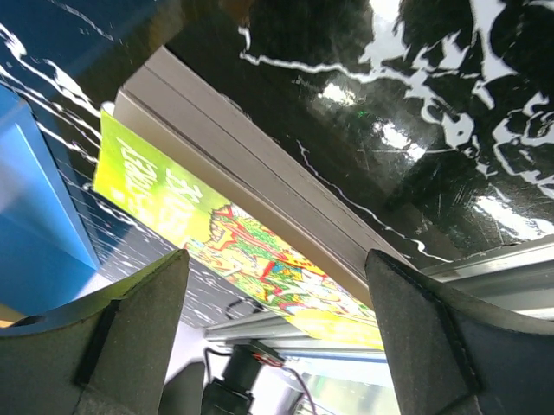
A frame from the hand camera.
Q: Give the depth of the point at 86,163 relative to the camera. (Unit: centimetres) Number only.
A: 25.2
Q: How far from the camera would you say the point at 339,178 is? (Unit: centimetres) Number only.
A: 14.0
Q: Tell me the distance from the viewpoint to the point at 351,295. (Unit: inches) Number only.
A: 5.9
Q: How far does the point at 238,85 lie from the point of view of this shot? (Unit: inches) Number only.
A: 4.8
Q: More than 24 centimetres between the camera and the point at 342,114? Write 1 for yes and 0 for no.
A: 0
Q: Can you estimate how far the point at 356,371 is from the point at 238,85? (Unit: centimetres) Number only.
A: 38.5
